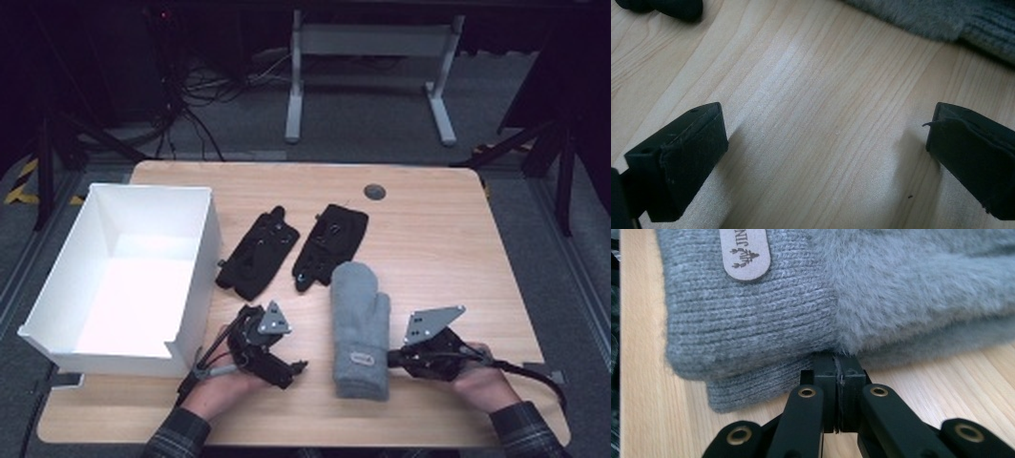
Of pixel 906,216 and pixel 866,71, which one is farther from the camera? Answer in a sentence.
Pixel 866,71 is further away.
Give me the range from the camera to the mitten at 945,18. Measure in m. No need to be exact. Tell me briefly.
Close to 0.12 m.
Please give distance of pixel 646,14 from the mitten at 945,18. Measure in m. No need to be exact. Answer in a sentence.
It's about 0.18 m.
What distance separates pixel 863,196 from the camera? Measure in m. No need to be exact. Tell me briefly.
Looks like 0.09 m.
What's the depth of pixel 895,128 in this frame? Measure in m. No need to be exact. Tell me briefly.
Close to 0.10 m.
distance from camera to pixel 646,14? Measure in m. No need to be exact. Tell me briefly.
0.13 m, roughly.
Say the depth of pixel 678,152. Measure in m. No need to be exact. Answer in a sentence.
That's 0.06 m.
